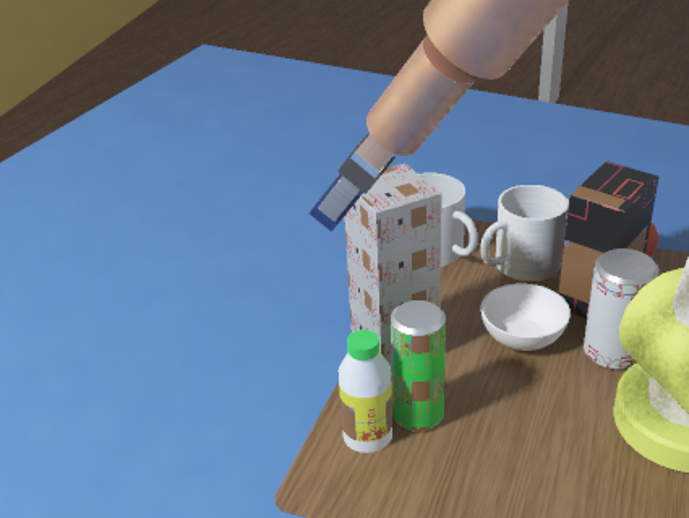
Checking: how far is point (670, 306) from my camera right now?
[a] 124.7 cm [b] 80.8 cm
b
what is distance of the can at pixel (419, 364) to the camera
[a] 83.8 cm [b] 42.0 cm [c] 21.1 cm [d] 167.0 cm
a
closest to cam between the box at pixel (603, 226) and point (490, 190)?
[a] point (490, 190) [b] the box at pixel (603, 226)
b
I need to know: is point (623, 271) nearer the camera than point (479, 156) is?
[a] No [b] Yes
b
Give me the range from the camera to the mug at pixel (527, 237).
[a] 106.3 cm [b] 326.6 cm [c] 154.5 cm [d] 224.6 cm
a
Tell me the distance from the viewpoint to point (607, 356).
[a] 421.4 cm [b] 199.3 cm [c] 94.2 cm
c
